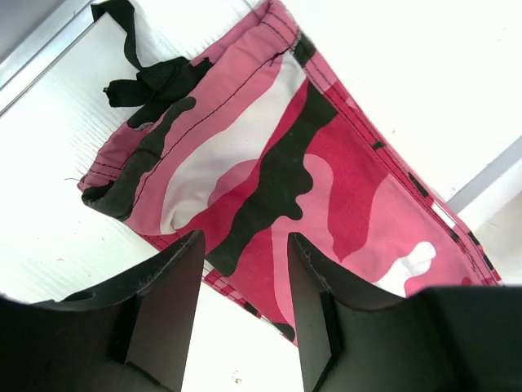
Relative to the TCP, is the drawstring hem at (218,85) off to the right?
No.
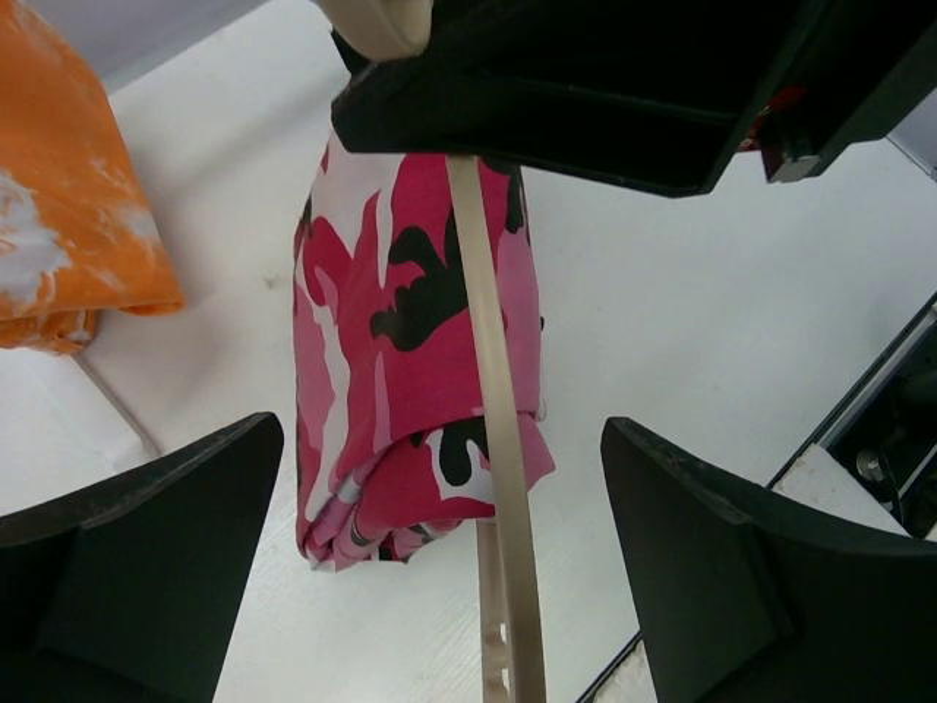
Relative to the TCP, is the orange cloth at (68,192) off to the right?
No.
